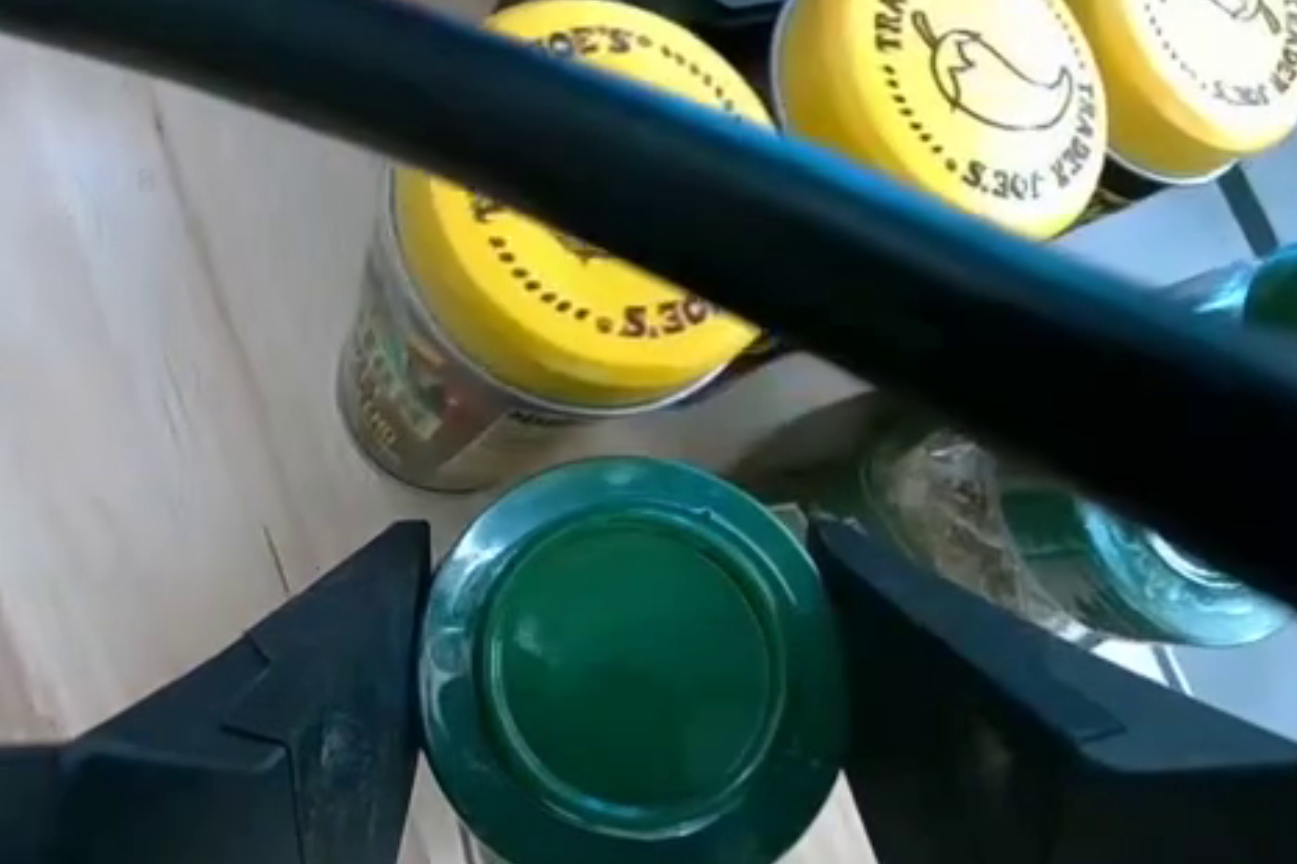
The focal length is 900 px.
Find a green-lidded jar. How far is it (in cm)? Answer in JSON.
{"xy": [634, 690], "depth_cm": 8.7}
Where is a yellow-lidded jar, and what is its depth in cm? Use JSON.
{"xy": [937, 79], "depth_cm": 11.8}
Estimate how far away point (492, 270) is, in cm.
9.6
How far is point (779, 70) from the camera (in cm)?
12.4
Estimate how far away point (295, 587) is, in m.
0.231
